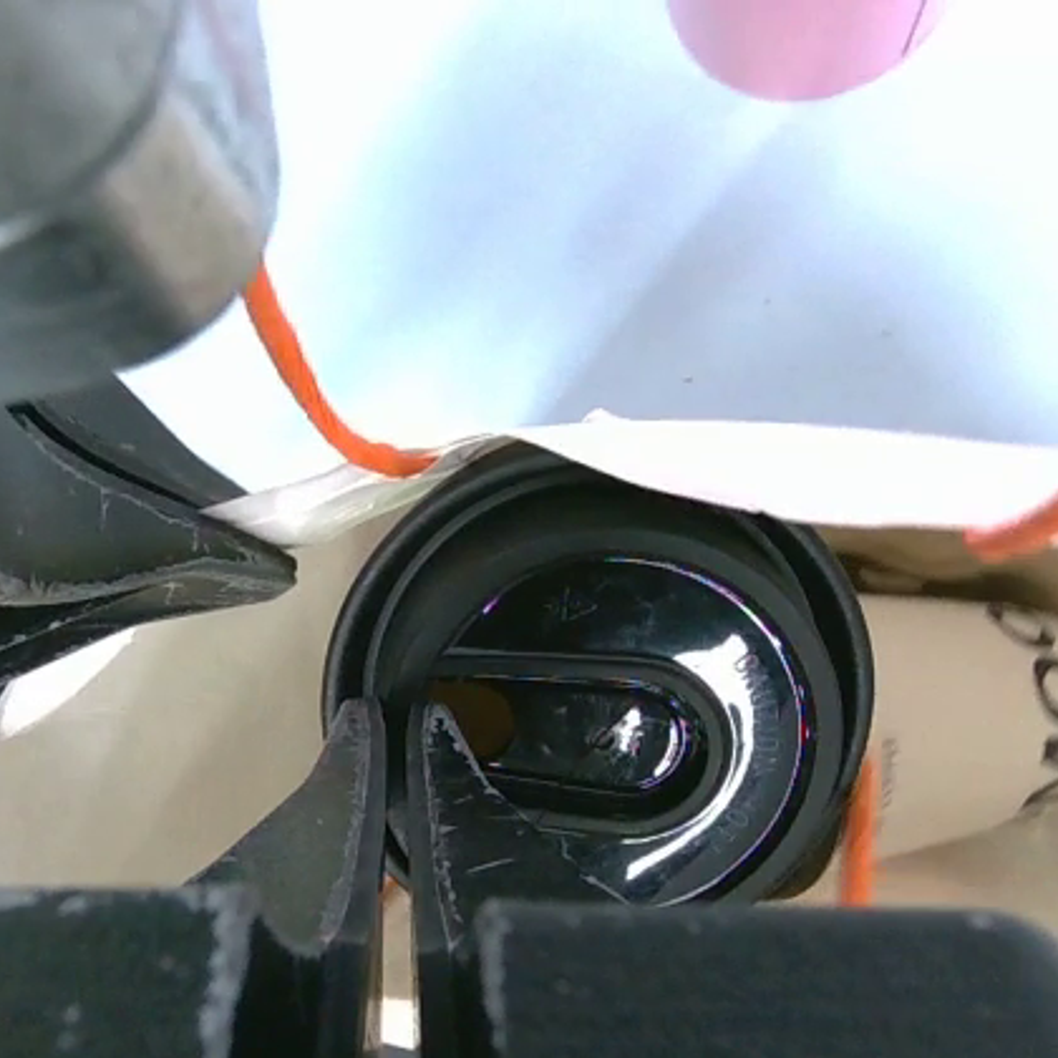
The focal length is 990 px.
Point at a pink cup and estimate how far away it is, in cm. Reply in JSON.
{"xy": [769, 49], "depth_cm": 33.1}
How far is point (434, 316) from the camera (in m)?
0.413
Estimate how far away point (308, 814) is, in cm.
9.9
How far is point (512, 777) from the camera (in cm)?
15.8
